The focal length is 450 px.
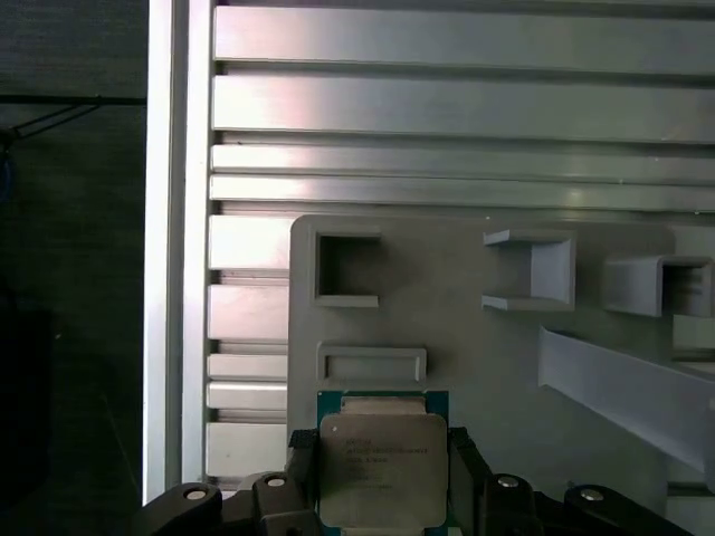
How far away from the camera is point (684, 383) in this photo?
0.465 feet

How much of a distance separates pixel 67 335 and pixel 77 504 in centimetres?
42.5

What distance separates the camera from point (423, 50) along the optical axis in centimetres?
25.2

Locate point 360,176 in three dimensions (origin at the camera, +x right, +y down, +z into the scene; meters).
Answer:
(0.003, -0.055, 0.255)

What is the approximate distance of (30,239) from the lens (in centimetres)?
110.0

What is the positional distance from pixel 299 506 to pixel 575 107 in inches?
10.06

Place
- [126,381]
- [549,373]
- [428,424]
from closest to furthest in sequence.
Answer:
[428,424] → [549,373] → [126,381]

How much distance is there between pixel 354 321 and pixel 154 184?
0.138m

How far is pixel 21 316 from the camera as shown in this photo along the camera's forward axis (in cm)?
101.8

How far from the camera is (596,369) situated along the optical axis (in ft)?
0.645

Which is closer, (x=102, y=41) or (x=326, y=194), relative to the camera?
(x=326, y=194)

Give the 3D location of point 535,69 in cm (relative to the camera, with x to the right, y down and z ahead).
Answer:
(10.4, -11.7, 25.3)

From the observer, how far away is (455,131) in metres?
0.253

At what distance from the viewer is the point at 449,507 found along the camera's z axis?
14.8cm

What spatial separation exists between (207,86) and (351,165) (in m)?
0.094

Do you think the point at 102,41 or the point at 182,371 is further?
the point at 102,41

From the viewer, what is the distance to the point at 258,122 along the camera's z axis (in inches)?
9.93

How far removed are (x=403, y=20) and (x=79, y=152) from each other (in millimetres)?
1122

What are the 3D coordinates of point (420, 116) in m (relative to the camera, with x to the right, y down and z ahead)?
(0.037, -0.089, 0.253)

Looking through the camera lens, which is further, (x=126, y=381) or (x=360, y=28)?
(x=126, y=381)

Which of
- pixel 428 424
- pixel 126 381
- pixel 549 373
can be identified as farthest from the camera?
pixel 126 381

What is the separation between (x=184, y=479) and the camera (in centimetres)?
25.5

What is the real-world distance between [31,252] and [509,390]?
124.2cm
